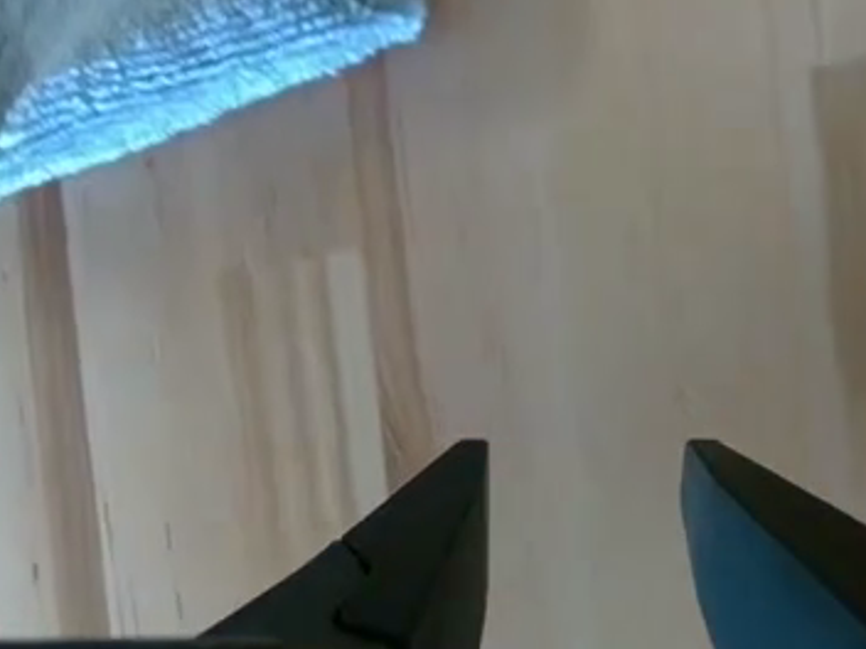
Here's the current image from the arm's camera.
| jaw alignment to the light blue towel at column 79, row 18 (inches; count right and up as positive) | (-4, +2) |
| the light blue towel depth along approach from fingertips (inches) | 3 |
